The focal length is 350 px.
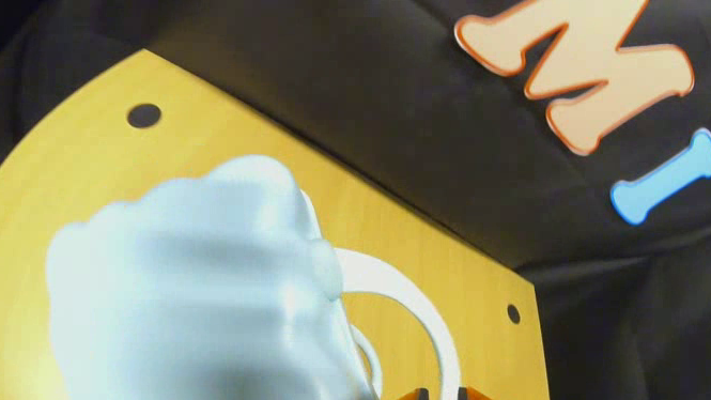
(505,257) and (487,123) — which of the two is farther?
(505,257)

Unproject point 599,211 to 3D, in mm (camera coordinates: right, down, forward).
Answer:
(470, 9, 545)

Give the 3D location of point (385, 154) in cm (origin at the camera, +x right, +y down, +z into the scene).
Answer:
(4.5, -8.2, 54.2)

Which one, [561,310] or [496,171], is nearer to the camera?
[496,171]

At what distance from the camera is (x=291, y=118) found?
52.9 centimetres

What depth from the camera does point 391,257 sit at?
55.0cm

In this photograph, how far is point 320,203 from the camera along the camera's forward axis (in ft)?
1.73

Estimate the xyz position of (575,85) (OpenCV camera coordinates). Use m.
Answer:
(0.286, -0.198, 0.381)

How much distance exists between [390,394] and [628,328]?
0.69 m

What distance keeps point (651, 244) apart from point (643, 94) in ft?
1.58

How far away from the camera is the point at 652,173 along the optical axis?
0.45 metres

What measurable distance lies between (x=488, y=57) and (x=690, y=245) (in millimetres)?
764

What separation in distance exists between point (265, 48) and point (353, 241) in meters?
0.35

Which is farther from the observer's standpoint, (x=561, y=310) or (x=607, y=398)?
(x=561, y=310)

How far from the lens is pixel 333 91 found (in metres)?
0.47

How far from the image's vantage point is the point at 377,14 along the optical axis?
36.6 cm

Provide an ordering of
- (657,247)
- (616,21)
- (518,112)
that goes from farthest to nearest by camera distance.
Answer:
(657,247)
(518,112)
(616,21)

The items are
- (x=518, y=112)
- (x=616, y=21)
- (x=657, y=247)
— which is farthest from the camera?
(x=657, y=247)

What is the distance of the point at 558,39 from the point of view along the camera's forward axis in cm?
34.0

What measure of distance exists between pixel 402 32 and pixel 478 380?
62.6cm

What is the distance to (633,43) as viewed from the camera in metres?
0.31

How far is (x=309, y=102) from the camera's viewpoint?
19.61 inches

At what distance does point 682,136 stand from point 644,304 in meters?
0.54
